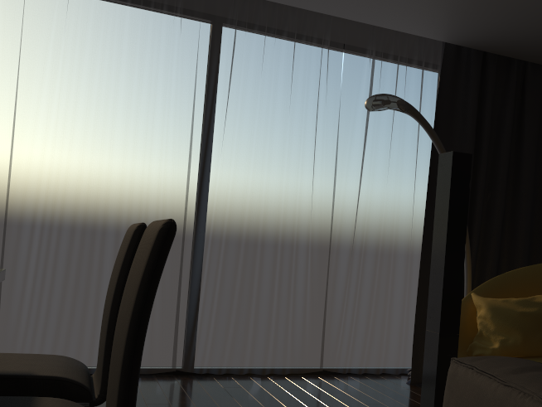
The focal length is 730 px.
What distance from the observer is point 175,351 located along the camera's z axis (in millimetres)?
4997

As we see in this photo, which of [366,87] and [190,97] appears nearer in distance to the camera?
[190,97]

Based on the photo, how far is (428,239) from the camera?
17.4 ft

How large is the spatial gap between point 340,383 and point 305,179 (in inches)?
58.7

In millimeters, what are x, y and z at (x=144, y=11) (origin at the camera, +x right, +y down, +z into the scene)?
(-827, -1275, 5034)

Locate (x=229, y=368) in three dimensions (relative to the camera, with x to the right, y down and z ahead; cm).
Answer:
(-29, 116, 514)

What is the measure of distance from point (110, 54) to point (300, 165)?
58.6 inches

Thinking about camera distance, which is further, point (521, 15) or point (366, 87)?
point (366, 87)

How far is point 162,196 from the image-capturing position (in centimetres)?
501

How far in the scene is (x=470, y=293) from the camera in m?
4.27

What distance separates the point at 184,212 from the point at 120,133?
66 cm

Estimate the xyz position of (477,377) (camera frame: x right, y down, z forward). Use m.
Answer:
(0.51, 0.43, 1.74)

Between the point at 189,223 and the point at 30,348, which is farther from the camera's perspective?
the point at 189,223

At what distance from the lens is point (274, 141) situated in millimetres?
5313

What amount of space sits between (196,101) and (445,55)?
6.18 feet

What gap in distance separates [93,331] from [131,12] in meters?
2.09

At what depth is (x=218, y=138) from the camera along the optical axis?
509 cm

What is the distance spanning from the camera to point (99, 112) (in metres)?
4.90

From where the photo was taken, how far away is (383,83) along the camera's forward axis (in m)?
5.65

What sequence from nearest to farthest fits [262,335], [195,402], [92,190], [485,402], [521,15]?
[485,402], [195,402], [521,15], [92,190], [262,335]

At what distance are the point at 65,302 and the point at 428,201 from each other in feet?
8.45

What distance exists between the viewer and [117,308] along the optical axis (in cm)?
229

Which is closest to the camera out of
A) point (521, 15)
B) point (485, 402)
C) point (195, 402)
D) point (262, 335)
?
point (485, 402)
